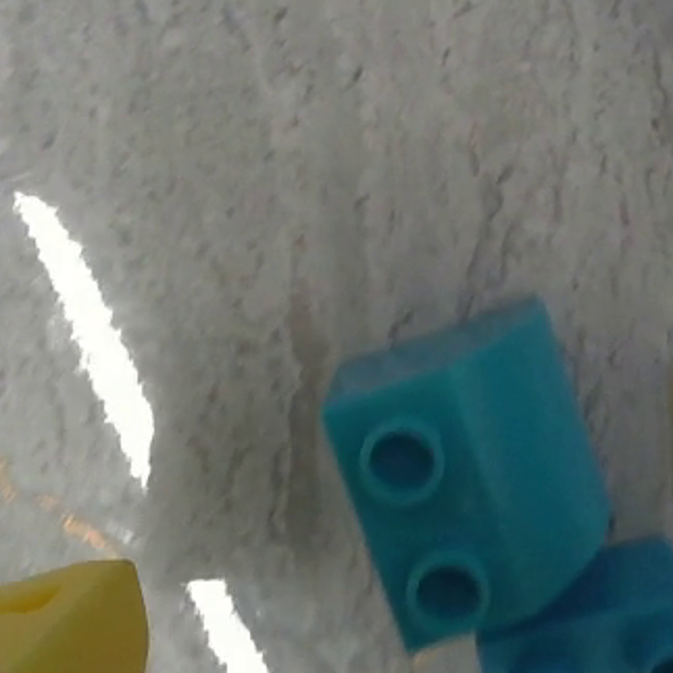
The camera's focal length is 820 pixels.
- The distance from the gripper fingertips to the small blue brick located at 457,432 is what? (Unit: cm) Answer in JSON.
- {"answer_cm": 1.9}
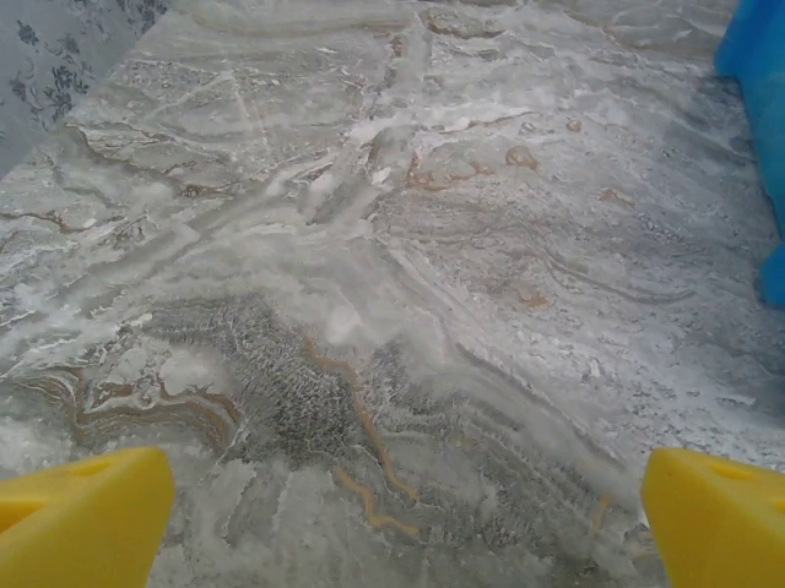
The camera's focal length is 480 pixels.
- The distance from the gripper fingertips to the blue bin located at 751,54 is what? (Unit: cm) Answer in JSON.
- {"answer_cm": 25.0}
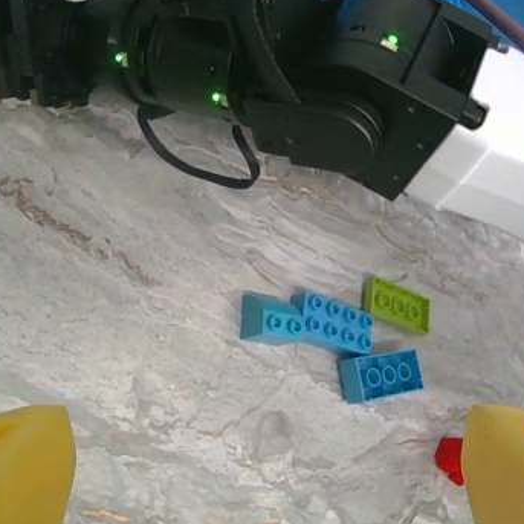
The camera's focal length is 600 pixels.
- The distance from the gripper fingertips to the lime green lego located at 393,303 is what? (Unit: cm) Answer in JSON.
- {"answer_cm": 40.7}
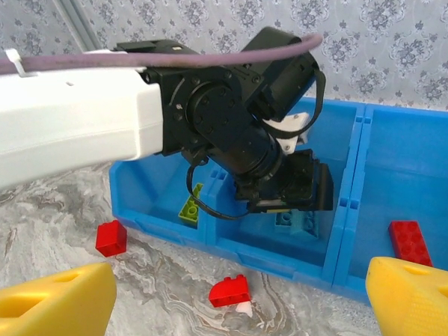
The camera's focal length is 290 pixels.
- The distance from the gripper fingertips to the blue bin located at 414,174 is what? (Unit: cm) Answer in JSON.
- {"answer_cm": 43.7}
